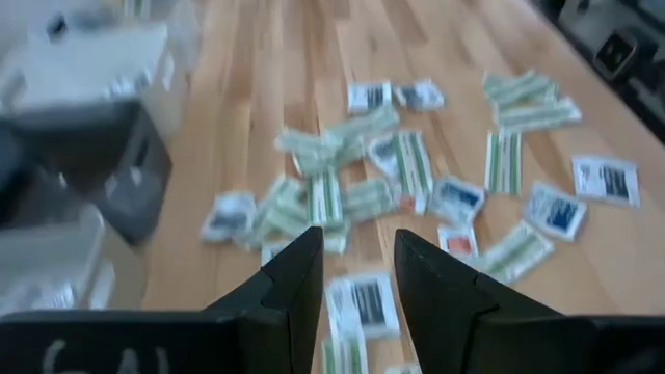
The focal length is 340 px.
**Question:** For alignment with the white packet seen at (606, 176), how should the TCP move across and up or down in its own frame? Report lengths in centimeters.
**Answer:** Aligning the claw with the white packet seen at (606, 176) in the gripper's frame takes 26.1 centimeters to the right and 4.5 centimeters down.

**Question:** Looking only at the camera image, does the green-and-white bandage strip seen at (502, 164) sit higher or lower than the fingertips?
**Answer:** In the camera image, the green-and-white bandage strip seen at (502, 164) appears higher than the fingertips.

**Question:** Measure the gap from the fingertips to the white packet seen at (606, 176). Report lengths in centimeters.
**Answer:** Estimated at 34.6 centimeters.

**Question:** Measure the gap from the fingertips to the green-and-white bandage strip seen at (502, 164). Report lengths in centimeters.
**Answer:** Estimated at 29.8 centimeters.

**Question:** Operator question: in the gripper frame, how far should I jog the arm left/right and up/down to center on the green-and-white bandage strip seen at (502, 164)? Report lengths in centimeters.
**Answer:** It's 16.6 centimeters to the right and 4.0 centimeters down in the gripper's frame.

